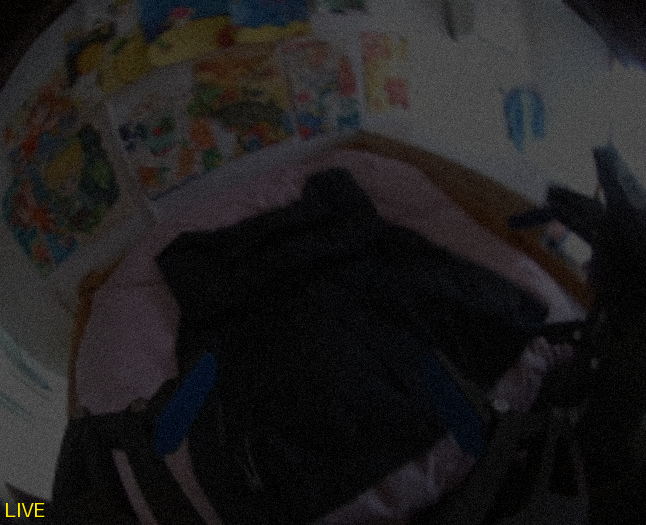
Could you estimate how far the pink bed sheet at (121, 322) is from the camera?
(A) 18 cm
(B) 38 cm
B
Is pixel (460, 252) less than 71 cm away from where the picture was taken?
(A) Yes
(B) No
A
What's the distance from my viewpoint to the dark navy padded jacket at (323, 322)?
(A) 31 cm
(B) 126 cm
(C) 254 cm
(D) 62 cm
A
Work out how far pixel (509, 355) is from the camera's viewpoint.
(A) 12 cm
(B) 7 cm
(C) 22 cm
C
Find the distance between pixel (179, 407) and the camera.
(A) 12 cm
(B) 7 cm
B
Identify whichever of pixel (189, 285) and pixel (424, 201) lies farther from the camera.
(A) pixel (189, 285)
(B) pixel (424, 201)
B
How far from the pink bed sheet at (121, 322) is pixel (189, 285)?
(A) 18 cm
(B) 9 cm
A
